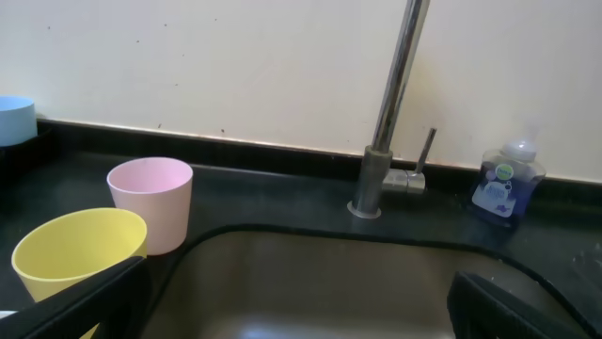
ok so the pink cup at pixel column 151, row 204 and the tall faucet at pixel column 390, row 113, which one is further away from the camera in this shot

That's the tall faucet.

How far are the soap bottle at pixel column 507, row 182 and the pink cup at pixel column 151, row 204 from each other, in mm?

About 410 mm, straight-line.

Work out whether the yellow cup at pixel column 80, row 261 or the soap bottle at pixel column 507, row 182 is the more distant one.

The farther one is the soap bottle.

